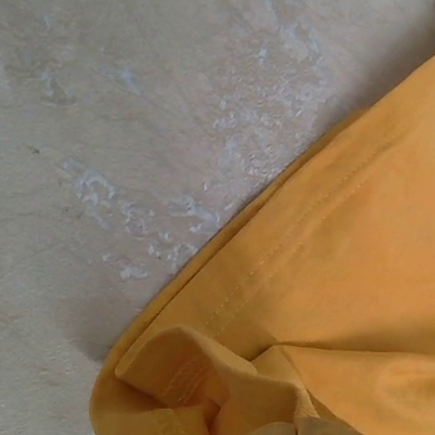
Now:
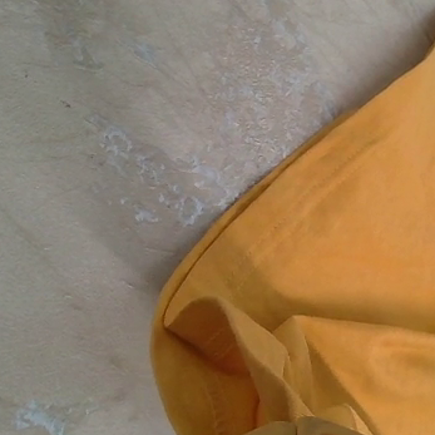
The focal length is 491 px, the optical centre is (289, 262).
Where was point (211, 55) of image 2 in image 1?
[207, 76]
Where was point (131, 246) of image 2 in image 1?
[116, 308]
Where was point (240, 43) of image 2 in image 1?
[241, 58]
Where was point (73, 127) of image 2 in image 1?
[43, 176]
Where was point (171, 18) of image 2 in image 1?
[158, 35]
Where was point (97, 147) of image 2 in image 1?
[72, 197]
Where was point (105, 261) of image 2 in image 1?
[86, 328]
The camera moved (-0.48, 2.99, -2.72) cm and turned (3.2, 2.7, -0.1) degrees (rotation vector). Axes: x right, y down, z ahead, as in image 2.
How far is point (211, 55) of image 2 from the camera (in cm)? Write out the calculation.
In image 1: (207, 76)
Lens distortion: small
With the camera's turn undone = (207, 76) rotated by (-3.2, -2.7, 0.1) degrees = (185, 105)
Disparity in y = 105 − 55 = 50 px
Pixels from centre = 105 − 262 = -157 px
Depth = (focal length × move down − pixels from centre × move ahead) ÷ disparity = (491 × 2.99 − (-157) × (-2.72)) ÷ 50 = (1468.09 − 427.04) ÷ 50 = 1041.05 ÷ 50 = 20.8 cm
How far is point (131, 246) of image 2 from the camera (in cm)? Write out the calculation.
In image 1: (116, 308)
Lens distortion: small
With the camera's turn undone = (116, 308) rotated by (-3.2, -2.7, 0.1) degrees = (88, 337)
Disparity in y = 337 − 246 = 91 px
Pixels from centre = 337 − 262 = 75 px
Depth = (focal length × move down − pixels from centre × move ahead) ÷ disparity = (491 × 2.99 − 75 × (-2.72)) ÷ 91 = (1468.09 − (-204)) ÷ 91 = 1672.09 ÷ 91 = 18.4 cm
